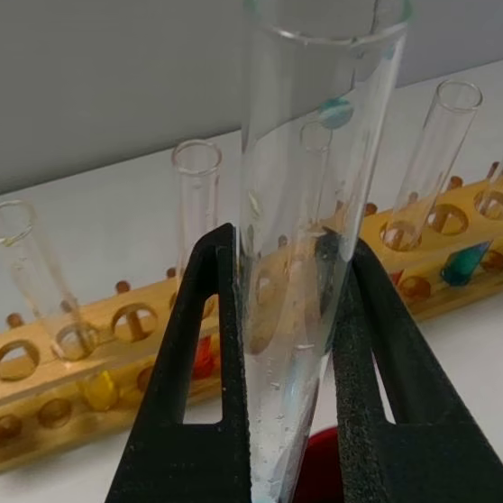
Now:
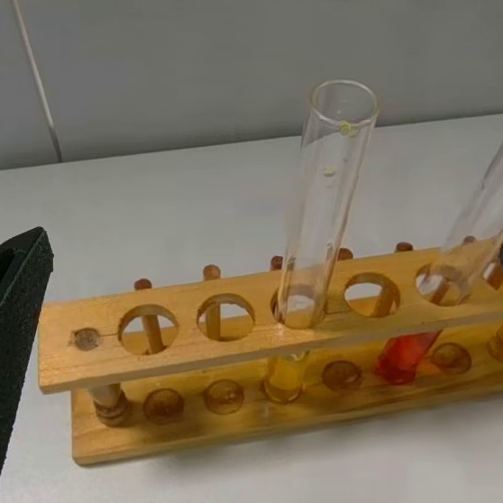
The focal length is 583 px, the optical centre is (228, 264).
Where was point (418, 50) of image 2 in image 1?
[210, 75]
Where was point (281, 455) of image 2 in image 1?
[109, 453]
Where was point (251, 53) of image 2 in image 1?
[58, 102]
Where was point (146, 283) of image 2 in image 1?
out of view
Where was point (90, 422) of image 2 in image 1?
out of view
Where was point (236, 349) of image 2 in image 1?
[26, 385]
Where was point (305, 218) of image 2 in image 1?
[28, 291]
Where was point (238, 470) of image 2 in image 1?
[73, 472]
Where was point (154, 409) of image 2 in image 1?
out of view
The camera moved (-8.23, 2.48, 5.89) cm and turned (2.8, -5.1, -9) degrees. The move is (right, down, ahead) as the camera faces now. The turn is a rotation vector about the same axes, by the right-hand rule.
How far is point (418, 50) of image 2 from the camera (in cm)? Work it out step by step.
Same point in image 1: (210, 75)
Lens distortion: small
Corrected for the turn = (210, 75) rotated by (-2.8, 5.1, 9) degrees = (289, 109)
Shift in x = 289 - 418 = -129 px
Pixels from centre = 289 - 228 = 61 px
Depth = (focal length * move right - pixels from centre * move ahead) / shift = (583 * (-8.23) - 61 * 5.89) / (-129) = (-4798.09 - 359.29) / (-129) = -5157.38 / (-129) = 40.0 cm
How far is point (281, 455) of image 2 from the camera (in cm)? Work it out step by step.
Same point in image 1: (109, 453)
Lens distortion: small
Corrected for the turn = (109, 453) rotated by (-2.8, 5.1, 9) degrees = (130, 464)
Shift in x = 130 - 281 = -151 px
Pixels from centre = 130 - 228 = -98 px
Depth = (focal length * move right - pixels from centre * move ahead) / shift = (583 * (-8.23) - (-98) * 5.89) / (-151) = (-4798.09 - (-577.22)) / (-151) = -4220.87 / (-151) = 28.0 cm
